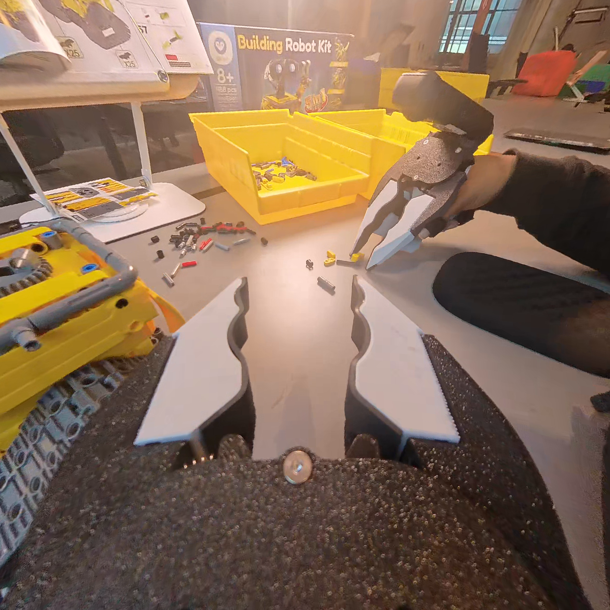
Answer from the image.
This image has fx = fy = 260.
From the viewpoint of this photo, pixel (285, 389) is 206 mm away.
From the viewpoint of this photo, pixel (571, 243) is 288 mm away.
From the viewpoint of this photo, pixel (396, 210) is 324 mm away.
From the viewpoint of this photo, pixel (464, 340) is 248 mm away.
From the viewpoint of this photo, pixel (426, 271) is 326 mm away.
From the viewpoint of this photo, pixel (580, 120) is 859 mm away.
